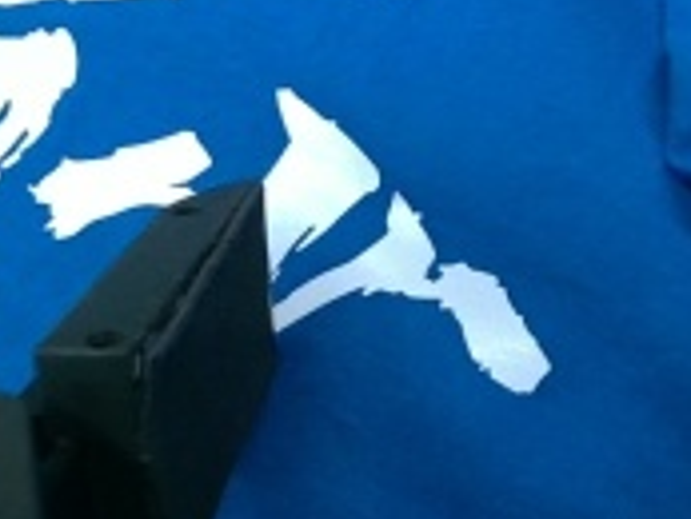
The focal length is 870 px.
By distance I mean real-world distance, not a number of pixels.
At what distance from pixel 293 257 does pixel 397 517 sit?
0.037 meters

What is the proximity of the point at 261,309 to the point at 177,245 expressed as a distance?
13 millimetres

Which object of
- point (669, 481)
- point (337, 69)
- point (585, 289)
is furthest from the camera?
point (337, 69)

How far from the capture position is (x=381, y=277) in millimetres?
108

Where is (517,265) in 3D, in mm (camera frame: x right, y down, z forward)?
(22, 1, 108)

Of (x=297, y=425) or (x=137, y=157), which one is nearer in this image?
(x=297, y=425)

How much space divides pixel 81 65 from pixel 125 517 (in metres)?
0.082

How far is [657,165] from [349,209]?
40 millimetres

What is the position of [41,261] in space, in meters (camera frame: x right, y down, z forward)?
(-0.038, 0.000, 0.117)

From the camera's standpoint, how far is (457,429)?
3.43 inches

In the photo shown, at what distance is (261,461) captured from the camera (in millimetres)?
89

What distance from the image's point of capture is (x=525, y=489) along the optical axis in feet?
0.275

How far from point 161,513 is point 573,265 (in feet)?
0.197

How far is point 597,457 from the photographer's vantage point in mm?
85

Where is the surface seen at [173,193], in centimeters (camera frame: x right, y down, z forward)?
(-2.2, -0.9, 11.7)

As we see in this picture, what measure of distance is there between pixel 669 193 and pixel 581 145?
0.057 ft

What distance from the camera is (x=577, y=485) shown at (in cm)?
8.3

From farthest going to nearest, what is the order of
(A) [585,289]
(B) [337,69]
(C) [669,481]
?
(B) [337,69] > (A) [585,289] > (C) [669,481]

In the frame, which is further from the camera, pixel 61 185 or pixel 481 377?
pixel 61 185

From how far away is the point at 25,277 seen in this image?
117 mm

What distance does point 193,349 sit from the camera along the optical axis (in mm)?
72

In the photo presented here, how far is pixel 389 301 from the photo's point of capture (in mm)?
99
